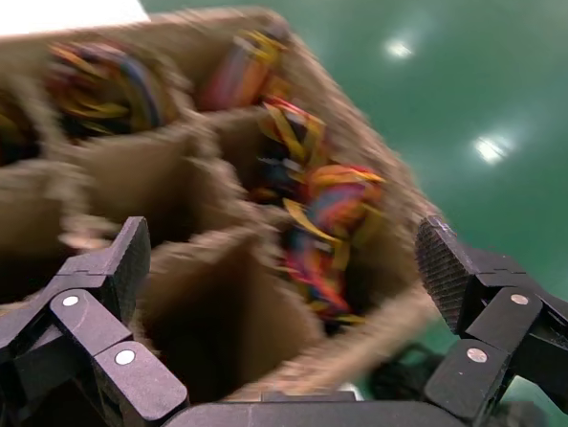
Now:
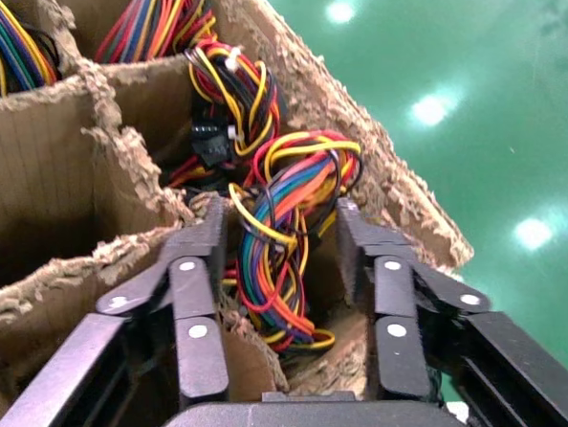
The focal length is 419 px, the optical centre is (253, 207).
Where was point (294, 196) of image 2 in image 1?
[332, 208]
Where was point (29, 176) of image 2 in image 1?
[148, 187]
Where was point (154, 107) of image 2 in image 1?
[235, 142]
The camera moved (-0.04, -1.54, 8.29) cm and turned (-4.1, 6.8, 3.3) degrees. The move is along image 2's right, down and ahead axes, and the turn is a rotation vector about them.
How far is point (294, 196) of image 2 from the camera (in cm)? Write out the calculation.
In image 1: (332, 208)
Lens distortion: small
With the camera's turn undone = (332, 208) rotated by (4.1, -6.8, -3.3) degrees = (281, 175)
Parallax in y = 175 − 196 = -21 px
Pixels from centre = 175 − 207 = -32 px
Depth = (focal length × move down − pixels from centre × move ahead) ÷ parallax = (419 × (-1.54) − (-32) × 8.29) ÷ (-21) = (-645.26 − (-265.28)) ÷ (-21) = -379.98 ÷ (-21) = 18.1 cm
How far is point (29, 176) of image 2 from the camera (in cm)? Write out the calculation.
In image 1: (148, 187)
Lens distortion: small
With the camera's turn undone = (148, 187) rotated by (4.1, -6.8, -3.3) degrees = (91, 163)
Parallax in x = 91 − 29 = 62 px
Pixels from centre = 91 − 253 = -162 px
Depth = (focal length × move right − pixels from centre × move ahead) ÷ parallax = (419 × (-0.04) − (-162) × 8.29) ÷ 62 = (-16.76 − (-1342.98)) ÷ 62 = 1326.22 ÷ 62 = 21.4 cm
